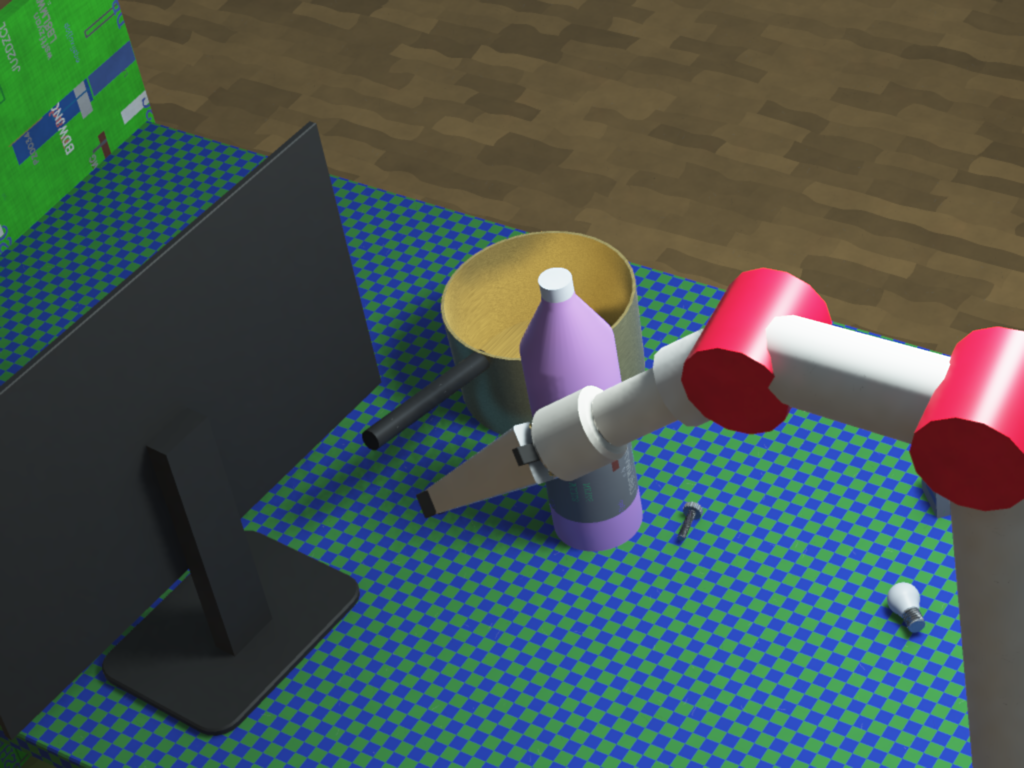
Operator: need distance the bolt at pixel (691,515) to the bulb at pixel (906,605)
[cm] Leave out the unit.
Robot: 24
Operator: Say the depth of the bottle at pixel (558,370). [cm] Leave out the unit.
Robot: 222
Operator: Range to the spot at pixel (603,313)? [cm] Leave out the unit.
Robot: 261
